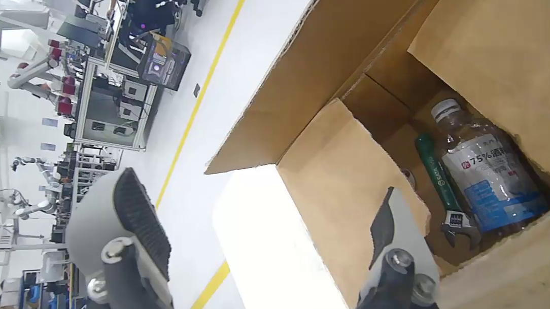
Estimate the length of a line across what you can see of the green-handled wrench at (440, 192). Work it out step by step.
Physical span ≈ 13.4 cm
Opposite edges: (414, 141), (462, 234)
Span in pixels = √((462 - 414)² + (234 - 141)²) = 105 px
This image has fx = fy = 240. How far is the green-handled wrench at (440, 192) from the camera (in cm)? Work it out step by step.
Depth = focal length × physical span / span in pixels = 240 × 13.4 / 105 = 30.6 cm
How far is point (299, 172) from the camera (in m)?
0.296
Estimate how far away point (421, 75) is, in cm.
28.2
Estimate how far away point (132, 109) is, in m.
3.150
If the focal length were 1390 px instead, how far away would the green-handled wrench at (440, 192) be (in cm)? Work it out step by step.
Depth = focal length × physical span / span in pixels = 1390 × 13.4 / 105 = 177.4 cm
